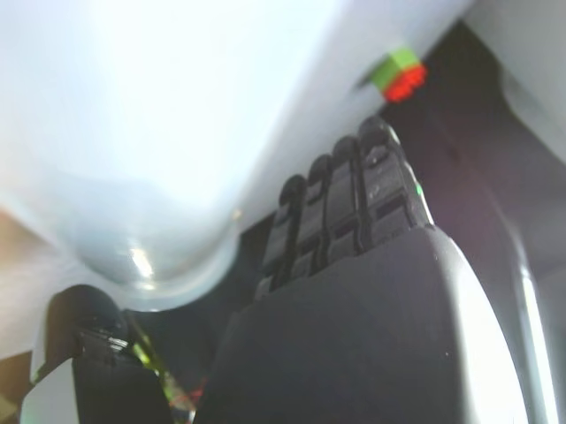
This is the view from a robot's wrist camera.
How far off is the surface at (498, 58) from whoever took this picture (cm)?
=> 35.4 centimeters
Which is more close to camera, the surface at (510, 34) or the surface at (386, 83)?
=> the surface at (386, 83)
Work out how far the surface at (386, 83) is from the surface at (498, 58). (in cm)
=> 20.1 centimeters
